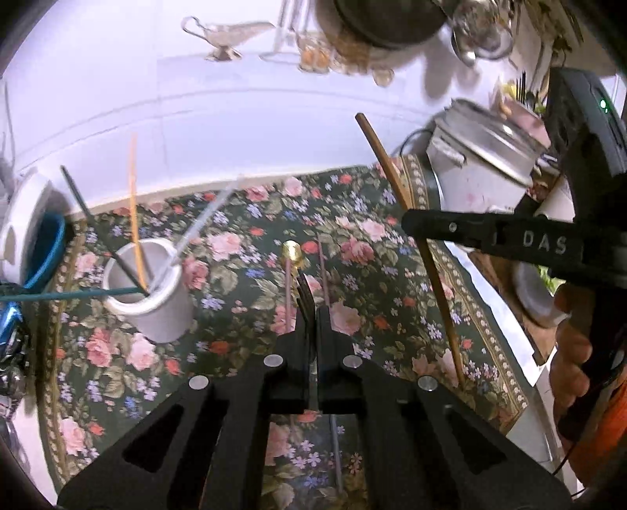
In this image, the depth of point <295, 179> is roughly 17.7in.
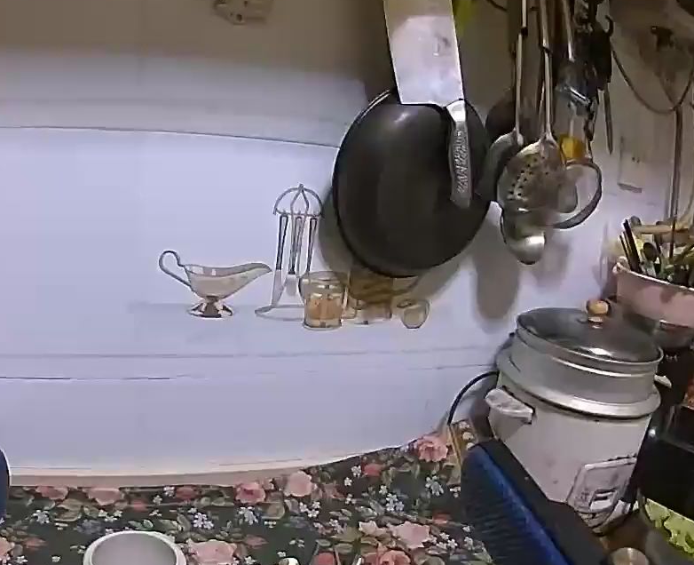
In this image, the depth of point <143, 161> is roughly 22.1in.
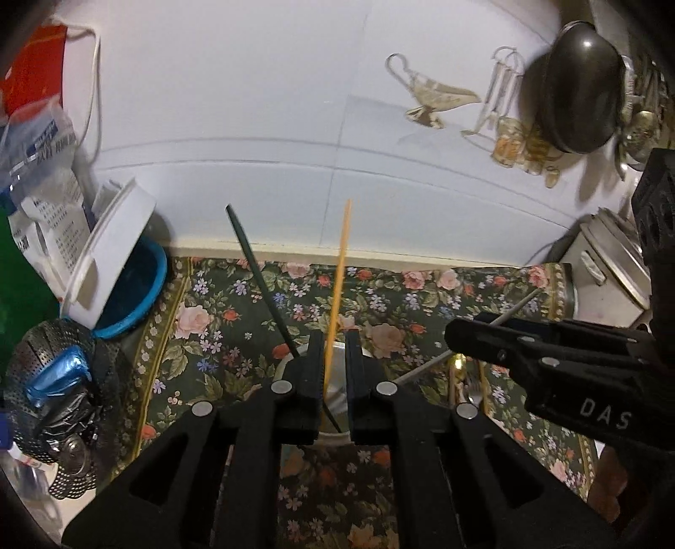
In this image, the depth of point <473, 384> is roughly 12.1in.
